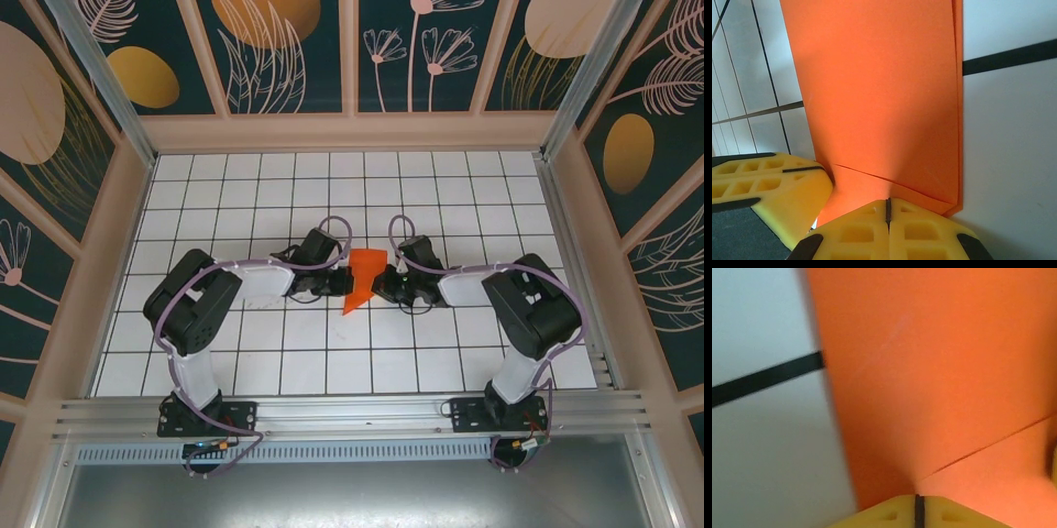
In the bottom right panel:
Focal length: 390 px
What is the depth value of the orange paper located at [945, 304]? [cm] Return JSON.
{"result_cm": 9.6}
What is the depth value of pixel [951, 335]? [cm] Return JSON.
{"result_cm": 9.7}
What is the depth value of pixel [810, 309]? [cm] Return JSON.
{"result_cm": 8.3}
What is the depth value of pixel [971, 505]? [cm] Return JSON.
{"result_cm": 10.6}
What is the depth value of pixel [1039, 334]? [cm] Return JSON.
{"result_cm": 11.1}
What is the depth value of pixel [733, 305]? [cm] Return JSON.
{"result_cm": 7.7}
